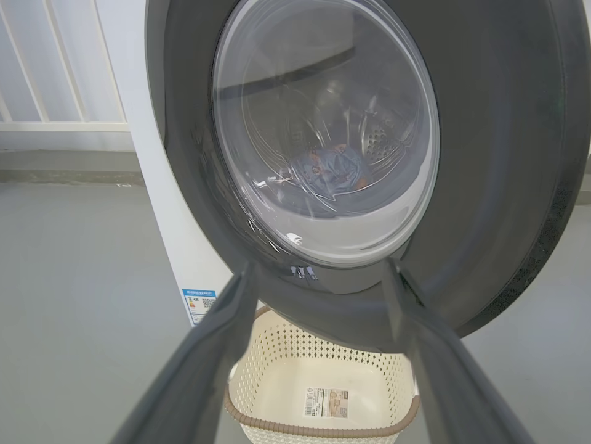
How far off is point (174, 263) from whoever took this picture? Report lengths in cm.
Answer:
roughly 57.5 cm
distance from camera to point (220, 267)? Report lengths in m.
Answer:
roughly 0.567 m
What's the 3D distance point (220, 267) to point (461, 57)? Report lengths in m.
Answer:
roughly 0.496 m
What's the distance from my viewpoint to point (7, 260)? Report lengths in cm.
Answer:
roughly 90.8 cm
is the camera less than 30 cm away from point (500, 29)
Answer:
yes
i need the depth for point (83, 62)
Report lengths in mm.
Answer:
roughly 1050 mm
